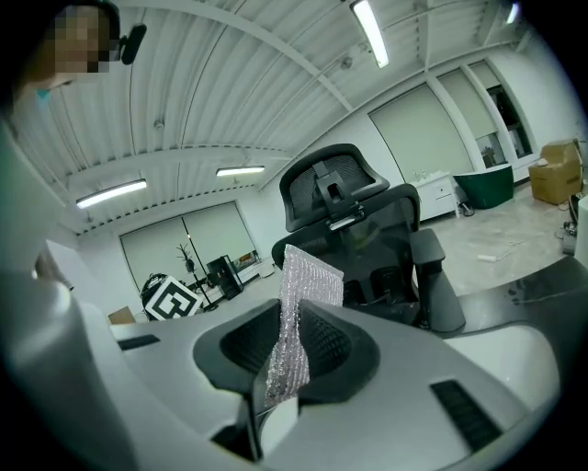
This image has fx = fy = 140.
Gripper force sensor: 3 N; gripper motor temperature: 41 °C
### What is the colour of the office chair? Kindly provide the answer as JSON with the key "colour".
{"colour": "black"}

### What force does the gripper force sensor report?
3 N

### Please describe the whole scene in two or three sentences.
A gripper with grey and black parts occupies the foreground, with a strip of shiny, textured material at its centre. Behind it stand a black office chair, a white cabinet, a dark green container and a brown cardboard box in a room with white walls and covered windows. Bright strip lights hang from a ribbed white ceiling, and part of a person with a blurred face is visible at the upper left.

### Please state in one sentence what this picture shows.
The picture is a wide-angle view, from a camera on a gripper, of a shiny, ribbed, silvery-pink piece of material in front of the gripper, with an office chair and a bright room behind it.

### What's the depth to point (270, 210)? (in m)
4.94

### Taking point (201, 255) as the closer one, how much farther is point (248, 193)? (in m)
1.29

### What's the distance from my viewpoint to the point located at (291, 318)? (in m)
0.11

